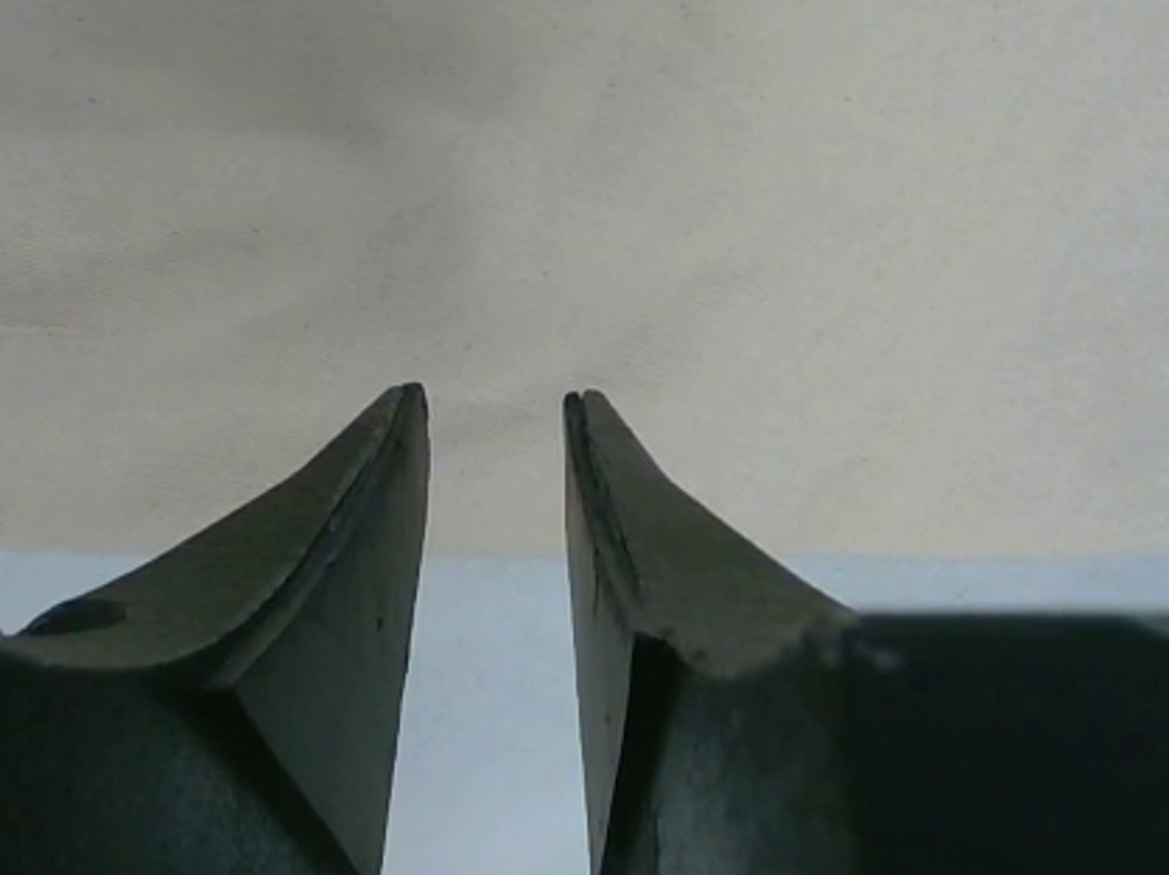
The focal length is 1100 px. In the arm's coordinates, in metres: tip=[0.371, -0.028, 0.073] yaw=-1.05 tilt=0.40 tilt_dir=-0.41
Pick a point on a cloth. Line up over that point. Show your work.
Cloth: at (851, 34)
Going straight down, the gripper lands at: (408, 195)
Offset right in the picture ≈ 0.084 m
Offset up in the picture ≈ 0.018 m
Picture right, in the arm's axes = (cos(yaw), sin(yaw)) = (cos(-1.05), sin(-1.05)) = (0.498, -0.867)
Picture up, in the arm's axes = (-sin(yaw), cos(yaw)) = (0.867, 0.498)
Move = offset right × picture right + offset up × picture up = 0.084 × (0.498, -0.867) + 0.018 × (0.867, 0.498) = (0.057, -0.064) m
Target = tip + move = (0.371, -0.028) + (0.057, -0.064) = (0.428, -0.092) m
Length of the move = √(0.057² + (-0.064)²) = 0.086 m
Lined up already (within 0.02 m)? 0.086 ≥ 0.02, so no
